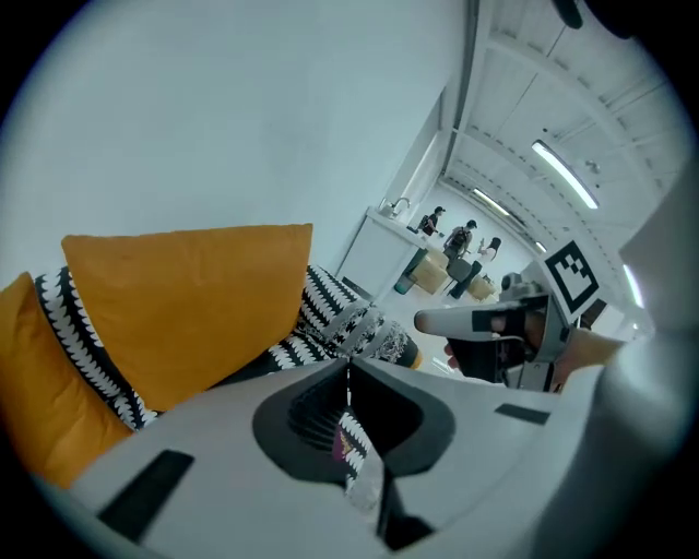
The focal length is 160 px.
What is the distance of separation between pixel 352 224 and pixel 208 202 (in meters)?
0.948

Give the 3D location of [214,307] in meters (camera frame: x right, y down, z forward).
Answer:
(-0.263, 0.059, 0.273)

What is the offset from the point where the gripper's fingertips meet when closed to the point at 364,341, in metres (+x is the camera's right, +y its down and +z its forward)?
(0.048, 0.156, 0.408)

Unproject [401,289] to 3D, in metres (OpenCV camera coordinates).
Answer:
(0.758, 0.171, 2.228)

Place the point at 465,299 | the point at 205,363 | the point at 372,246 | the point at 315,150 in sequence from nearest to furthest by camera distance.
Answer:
the point at 205,363 < the point at 315,150 < the point at 372,246 < the point at 465,299

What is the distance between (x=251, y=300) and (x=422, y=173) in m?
3.150

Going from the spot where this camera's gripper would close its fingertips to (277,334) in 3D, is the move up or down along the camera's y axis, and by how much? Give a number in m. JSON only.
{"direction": "down", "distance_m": 0.125}

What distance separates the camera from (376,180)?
1035mm

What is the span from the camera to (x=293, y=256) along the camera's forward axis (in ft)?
1.497

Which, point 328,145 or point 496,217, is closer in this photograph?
point 328,145

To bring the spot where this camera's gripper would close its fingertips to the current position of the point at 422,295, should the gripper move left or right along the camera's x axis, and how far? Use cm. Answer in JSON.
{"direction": "right", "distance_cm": 121.7}

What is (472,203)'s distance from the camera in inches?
165.06

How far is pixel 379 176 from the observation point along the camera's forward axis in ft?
3.382

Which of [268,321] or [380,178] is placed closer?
[268,321]

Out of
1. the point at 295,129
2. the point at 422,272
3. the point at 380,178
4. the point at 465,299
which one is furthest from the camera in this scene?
the point at 465,299

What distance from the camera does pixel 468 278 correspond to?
3.101m

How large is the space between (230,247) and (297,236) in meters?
0.200

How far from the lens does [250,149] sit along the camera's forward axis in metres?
0.320

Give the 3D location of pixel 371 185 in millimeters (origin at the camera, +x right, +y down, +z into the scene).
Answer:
(169, -630, 1026)

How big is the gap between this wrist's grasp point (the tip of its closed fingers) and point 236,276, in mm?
322

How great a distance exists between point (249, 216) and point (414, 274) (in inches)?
108.85

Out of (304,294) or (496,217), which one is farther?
(496,217)

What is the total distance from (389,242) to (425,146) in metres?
2.051

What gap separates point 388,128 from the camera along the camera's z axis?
72.2 cm

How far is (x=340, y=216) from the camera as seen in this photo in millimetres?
947

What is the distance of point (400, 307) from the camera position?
1.903 metres

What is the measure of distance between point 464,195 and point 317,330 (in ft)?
19.463
